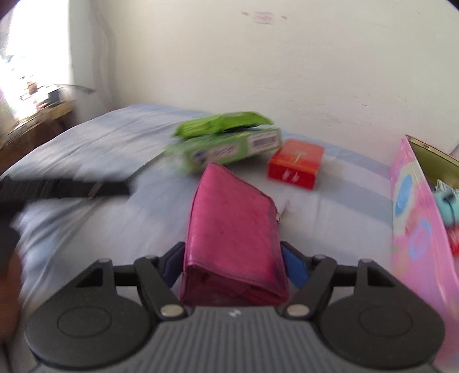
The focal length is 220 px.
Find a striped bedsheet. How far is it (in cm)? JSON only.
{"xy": [95, 143], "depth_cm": 31.5}
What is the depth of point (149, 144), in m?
0.30
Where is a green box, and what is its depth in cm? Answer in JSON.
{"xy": [226, 149], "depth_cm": 20.7}
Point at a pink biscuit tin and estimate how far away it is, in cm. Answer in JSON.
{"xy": [415, 226], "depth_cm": 12.5}
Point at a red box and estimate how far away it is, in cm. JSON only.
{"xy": [295, 163], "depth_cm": 21.7}
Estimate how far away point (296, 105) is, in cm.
34.4
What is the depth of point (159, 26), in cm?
36.4
